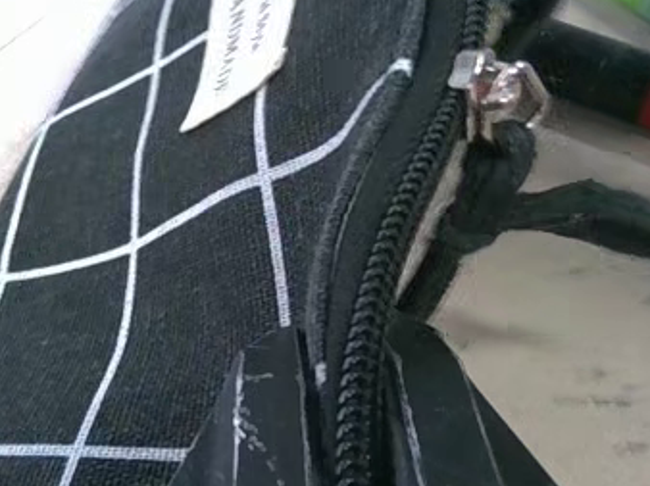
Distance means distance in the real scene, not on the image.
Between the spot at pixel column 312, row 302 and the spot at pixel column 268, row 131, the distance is 0.05 m.
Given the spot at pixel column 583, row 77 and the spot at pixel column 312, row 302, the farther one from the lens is the spot at pixel column 583, row 77.
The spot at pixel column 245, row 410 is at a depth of 0.07 m.
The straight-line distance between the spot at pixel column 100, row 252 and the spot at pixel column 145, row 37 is 0.07 m.
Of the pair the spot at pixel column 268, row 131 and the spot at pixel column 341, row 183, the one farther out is the spot at pixel column 268, row 131.
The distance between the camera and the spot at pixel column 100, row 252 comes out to 0.14 m.
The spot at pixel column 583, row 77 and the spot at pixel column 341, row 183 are 0.14 m apart.
